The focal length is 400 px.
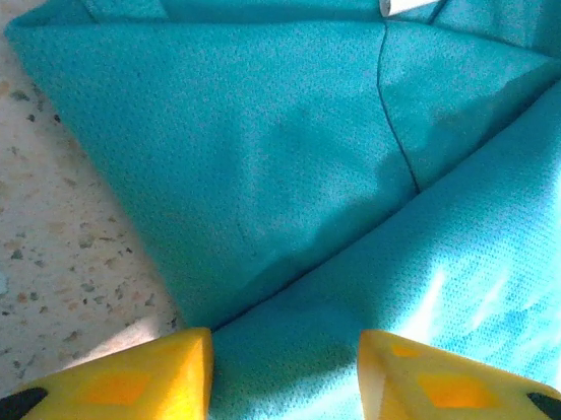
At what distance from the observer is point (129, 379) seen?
70mm

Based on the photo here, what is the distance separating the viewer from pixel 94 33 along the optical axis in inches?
3.15

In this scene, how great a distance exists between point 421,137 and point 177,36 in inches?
3.31

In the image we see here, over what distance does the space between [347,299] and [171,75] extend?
7.1cm

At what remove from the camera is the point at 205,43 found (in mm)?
91

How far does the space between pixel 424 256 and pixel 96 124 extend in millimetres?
89

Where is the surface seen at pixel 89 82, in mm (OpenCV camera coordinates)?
(-40, -27, 82)

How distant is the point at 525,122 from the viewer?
0.14m

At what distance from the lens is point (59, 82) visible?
0.262 feet

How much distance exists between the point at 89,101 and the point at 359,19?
0.08 metres

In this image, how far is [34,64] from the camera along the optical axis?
0.08 meters

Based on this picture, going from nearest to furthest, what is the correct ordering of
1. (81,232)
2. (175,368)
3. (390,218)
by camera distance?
(175,368)
(81,232)
(390,218)

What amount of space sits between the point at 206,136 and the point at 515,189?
0.10 meters

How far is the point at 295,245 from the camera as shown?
0.356 feet

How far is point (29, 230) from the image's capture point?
8.7 centimetres

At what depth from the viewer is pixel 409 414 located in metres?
0.06

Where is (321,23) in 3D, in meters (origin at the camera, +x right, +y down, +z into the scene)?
(0.012, -0.052, 0.110)

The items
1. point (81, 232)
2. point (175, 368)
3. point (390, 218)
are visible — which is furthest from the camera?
point (390, 218)

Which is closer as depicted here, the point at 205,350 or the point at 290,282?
the point at 205,350

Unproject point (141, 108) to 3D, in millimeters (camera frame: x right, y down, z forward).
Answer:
(-31, -23, 87)

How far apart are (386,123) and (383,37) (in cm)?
2.6

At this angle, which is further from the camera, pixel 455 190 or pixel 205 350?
pixel 455 190
